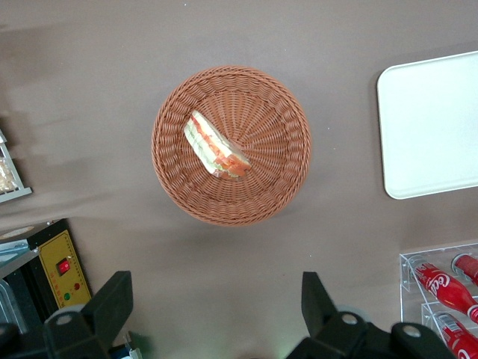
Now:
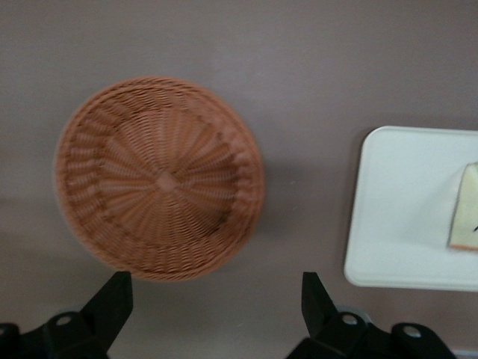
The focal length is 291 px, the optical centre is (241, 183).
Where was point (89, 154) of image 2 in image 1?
[172, 140]
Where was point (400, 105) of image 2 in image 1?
[400, 47]
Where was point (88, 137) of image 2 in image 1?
[170, 126]
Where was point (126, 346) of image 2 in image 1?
[223, 293]
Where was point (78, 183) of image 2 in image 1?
[168, 163]
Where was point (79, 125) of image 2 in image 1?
[165, 117]
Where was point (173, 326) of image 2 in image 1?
[257, 268]
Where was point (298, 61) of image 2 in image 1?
[313, 33]
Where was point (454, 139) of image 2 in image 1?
[450, 63]
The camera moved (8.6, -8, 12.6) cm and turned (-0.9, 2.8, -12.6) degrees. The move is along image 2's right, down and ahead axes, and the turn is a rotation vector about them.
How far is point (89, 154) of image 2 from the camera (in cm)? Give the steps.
Match in image 1: (172, 140)
Lens distortion: small
Corrected for the turn = (172, 140) rotated by (0.9, -2.8, 12.6) degrees = (168, 119)
Parallax in x = 168 - 89 = 79 px
Pixels from centre = 168 - 241 = -73 px
Depth = (focal length × move right - pixels from centre × move ahead) / parallax = (291 × 8.6 - (-73) × 12.6) / 79 = (2502.6 - (-919.8)) / 79 = 3422.4 / 79 = 43.3 cm
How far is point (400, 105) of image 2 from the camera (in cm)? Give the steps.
Match in image 1: (400, 47)
Lens distortion: small
Corrected for the turn = (400, 47) rotated by (0.9, -2.8, 12.6) degrees = (409, 81)
Parallax in y = 81 - 105 = -24 px
Pixels from centre = 81 - 183 = -102 px
Depth = (focal length × move down - pixels from centre × move ahead) / parallax = (291 × (-8) - (-102) × 12.6) / (-24) = (-2328 - (-1285.2)) / (-24) = -1042.8 / (-24) = 43.4 cm
